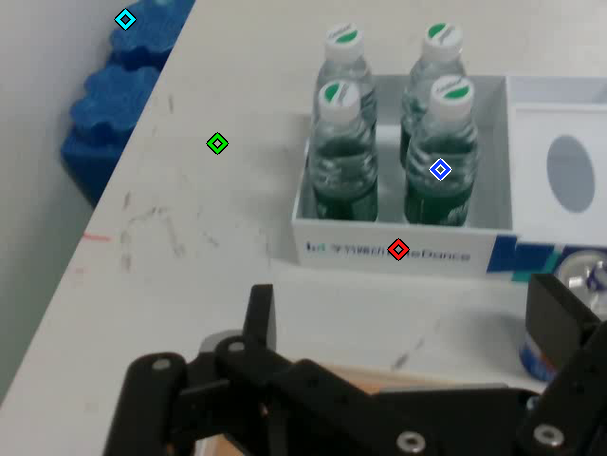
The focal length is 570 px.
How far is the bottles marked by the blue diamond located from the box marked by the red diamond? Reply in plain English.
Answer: About 3.6 inches apart.
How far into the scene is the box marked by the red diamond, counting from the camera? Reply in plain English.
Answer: Approximately 20.5 inches.
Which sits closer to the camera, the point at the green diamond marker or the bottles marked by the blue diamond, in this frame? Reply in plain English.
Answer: That would be the bottles marked by the blue diamond.
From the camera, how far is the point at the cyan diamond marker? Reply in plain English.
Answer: Roughly 34.7 inches.
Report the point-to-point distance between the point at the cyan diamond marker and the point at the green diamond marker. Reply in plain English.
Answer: Close to 13.3 inches.
